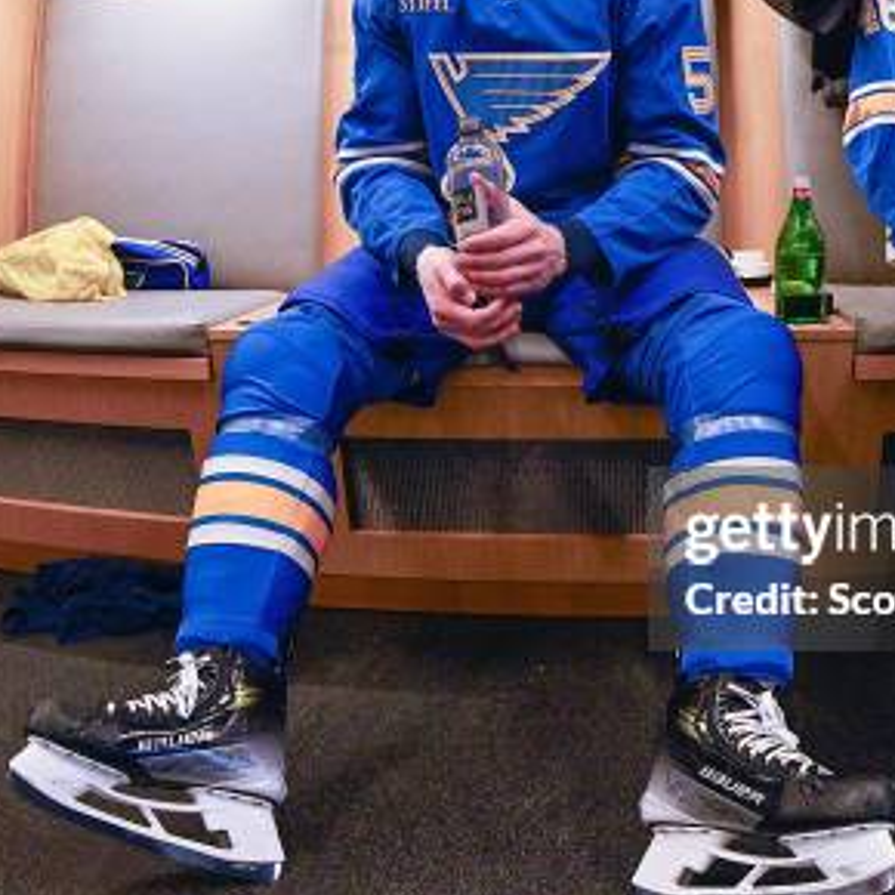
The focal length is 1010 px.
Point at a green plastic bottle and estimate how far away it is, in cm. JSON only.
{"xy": [800, 260], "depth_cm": 162.9}
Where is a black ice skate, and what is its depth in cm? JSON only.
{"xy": [171, 763], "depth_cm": 95.8}
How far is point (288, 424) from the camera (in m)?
1.10
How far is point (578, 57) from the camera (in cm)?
135.5
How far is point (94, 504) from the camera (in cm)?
164.3
